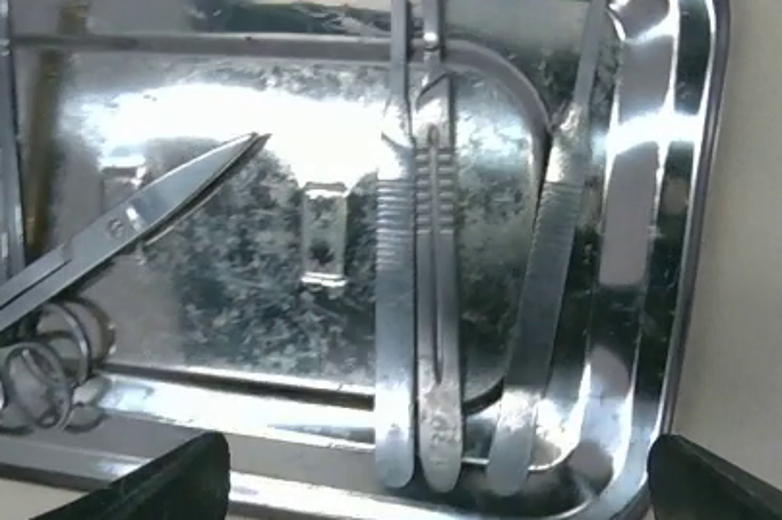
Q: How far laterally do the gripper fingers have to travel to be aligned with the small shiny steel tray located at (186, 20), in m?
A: Left: 0.064 m.
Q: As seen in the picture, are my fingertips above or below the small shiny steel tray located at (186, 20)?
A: Below.
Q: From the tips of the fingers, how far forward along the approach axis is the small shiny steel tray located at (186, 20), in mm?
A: About 105 mm.
